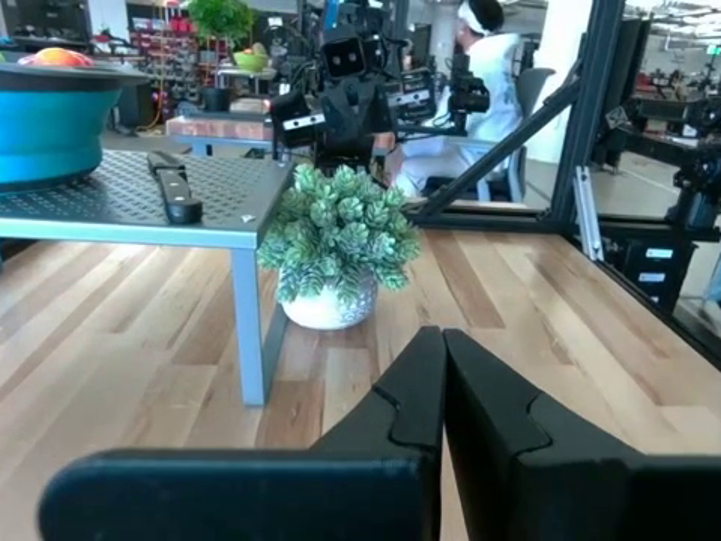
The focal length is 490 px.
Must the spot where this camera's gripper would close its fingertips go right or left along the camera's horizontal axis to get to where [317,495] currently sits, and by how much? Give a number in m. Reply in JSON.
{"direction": "left", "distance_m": 0.022}

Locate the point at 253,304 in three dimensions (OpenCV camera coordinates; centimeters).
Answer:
(-6.9, 2.2, 32.3)

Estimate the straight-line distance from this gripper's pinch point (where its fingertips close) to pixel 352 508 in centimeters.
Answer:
7.6

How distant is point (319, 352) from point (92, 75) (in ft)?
0.849

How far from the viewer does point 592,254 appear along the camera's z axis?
25.06 inches

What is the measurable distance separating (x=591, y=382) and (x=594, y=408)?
1.22 inches

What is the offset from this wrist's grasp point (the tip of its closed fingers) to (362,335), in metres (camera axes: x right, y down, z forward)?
(-0.016, 0.037, 0.318)

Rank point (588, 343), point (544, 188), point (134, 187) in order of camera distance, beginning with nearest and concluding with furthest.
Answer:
1. point (134, 187)
2. point (588, 343)
3. point (544, 188)

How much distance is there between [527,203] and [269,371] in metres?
0.574

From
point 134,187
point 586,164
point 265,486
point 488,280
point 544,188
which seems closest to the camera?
point 265,486

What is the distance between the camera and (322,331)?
43.4cm

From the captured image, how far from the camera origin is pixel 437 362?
8.5 cm

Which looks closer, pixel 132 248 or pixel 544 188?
pixel 132 248

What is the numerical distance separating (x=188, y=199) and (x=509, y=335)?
11.40 inches

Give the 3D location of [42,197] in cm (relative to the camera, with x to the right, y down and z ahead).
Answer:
(-21.3, -4.9, 34.2)

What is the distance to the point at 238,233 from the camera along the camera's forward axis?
0.989 ft

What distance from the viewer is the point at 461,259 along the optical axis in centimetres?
59.2

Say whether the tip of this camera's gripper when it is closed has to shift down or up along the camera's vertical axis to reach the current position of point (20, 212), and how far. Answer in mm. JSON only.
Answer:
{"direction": "up", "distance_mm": 55}

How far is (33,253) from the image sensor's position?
0.560m

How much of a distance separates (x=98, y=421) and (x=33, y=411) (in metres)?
0.045

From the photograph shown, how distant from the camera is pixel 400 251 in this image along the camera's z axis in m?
0.415

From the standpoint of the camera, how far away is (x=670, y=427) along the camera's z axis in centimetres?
32.7

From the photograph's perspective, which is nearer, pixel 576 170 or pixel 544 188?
pixel 576 170

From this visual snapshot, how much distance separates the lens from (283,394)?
355mm

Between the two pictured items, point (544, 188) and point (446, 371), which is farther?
point (544, 188)

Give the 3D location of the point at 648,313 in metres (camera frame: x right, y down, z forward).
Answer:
(0.300, 0.045, 0.483)

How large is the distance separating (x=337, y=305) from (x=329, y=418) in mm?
126
